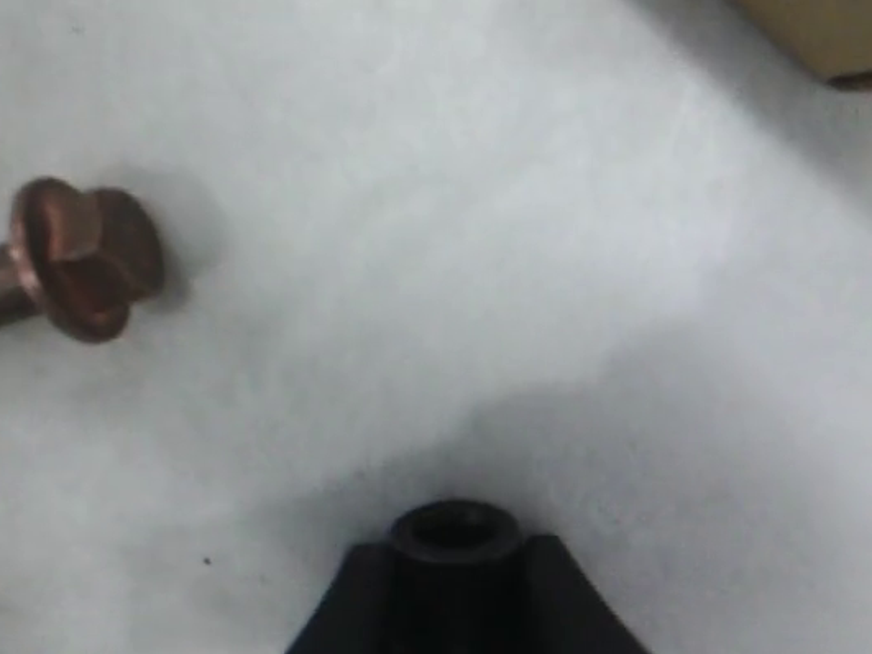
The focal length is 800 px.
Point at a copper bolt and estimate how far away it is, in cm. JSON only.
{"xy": [81, 260], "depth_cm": 9.4}
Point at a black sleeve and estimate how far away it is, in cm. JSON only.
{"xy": [454, 638], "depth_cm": 10.0}
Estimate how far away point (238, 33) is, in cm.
9.5
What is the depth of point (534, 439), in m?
0.110
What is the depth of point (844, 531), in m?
0.115
